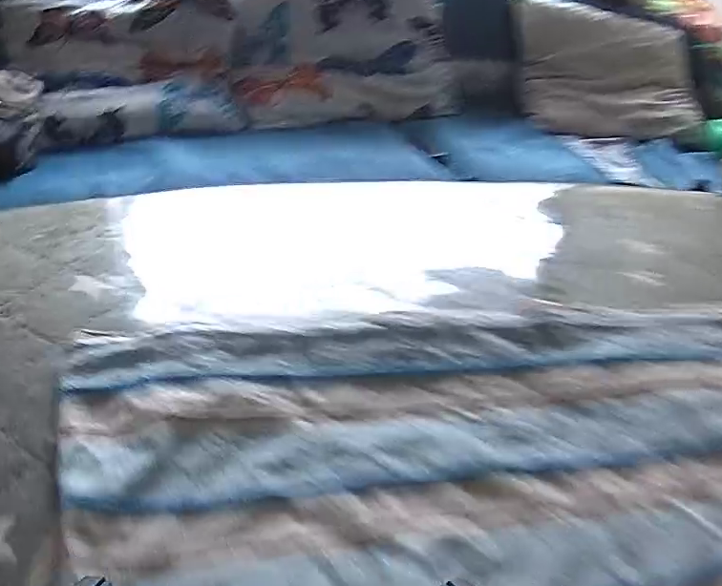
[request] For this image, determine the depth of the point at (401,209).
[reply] I'd estimate 18.9 inches.
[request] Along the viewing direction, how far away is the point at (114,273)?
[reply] About 14.8 inches from the camera.
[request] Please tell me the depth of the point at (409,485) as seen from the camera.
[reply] It's about 10.2 inches away.
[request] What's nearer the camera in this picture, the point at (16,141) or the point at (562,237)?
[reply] the point at (562,237)
